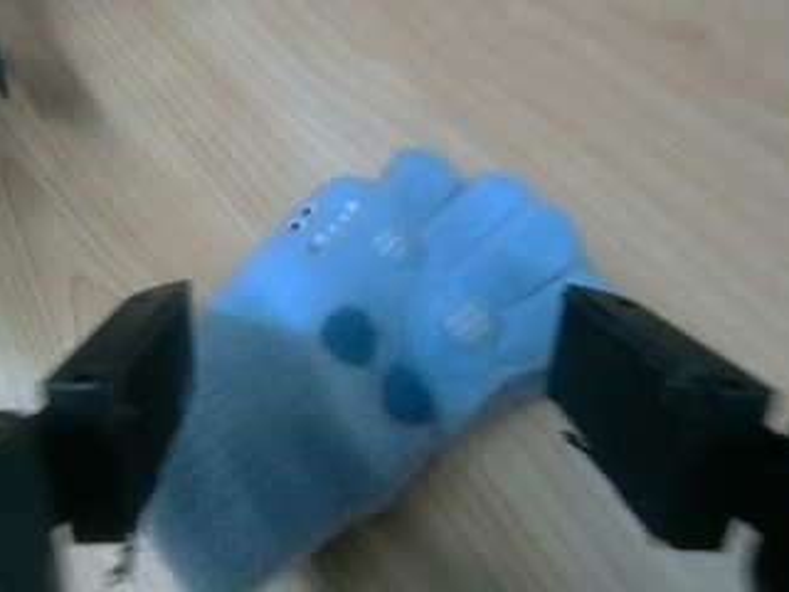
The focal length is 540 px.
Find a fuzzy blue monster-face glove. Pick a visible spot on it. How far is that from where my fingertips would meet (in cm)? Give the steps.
Where the fingertips would meet: pixel (362, 326), depth ≈ 11.2 cm
Fuzzy blue monster-face glove: pixel (376, 334), depth ≈ 13.4 cm
Forward = object depth - fingertip depth = 13.4 - 11.2 = 2.2 cm
Right of the fingertips ≈ 0.5 cm
Down from the fingertips ≈ 0.3 cm
Straight-line distance = √(forward² + right² + down²) = √(2.2² + 0.5² + 0.3²) = 2.3 cm
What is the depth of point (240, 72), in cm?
19.6
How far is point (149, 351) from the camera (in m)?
0.078
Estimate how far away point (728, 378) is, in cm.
6.6
